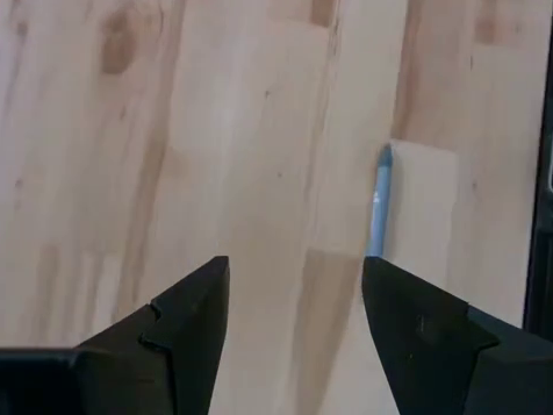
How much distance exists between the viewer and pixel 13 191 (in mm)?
187

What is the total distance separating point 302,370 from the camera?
0.662 ft

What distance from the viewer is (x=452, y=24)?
0.23m

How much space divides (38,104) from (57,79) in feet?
0.05

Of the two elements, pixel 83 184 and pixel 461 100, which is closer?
pixel 83 184

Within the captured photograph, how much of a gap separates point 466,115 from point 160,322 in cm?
22.2

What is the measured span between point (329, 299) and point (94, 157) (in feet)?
0.48

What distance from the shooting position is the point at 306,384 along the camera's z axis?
20.1 centimetres

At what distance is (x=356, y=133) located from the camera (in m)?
0.21

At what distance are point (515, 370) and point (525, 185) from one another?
216 millimetres

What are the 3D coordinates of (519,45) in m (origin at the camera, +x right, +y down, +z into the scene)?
(0.151, -0.100, 0.236)

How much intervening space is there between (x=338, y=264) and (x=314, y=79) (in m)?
0.10

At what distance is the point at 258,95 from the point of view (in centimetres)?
20.9

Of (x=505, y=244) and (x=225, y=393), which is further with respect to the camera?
(x=505, y=244)

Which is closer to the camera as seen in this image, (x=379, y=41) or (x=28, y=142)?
(x=28, y=142)

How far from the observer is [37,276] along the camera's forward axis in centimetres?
18.6

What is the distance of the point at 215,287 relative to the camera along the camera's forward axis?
0.09 metres

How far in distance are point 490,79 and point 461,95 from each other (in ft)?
0.07

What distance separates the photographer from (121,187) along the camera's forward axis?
19.5 cm

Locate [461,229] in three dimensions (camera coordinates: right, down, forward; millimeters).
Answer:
(108, 13, 220)

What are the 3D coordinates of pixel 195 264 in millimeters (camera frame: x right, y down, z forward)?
(-43, 30, 198)
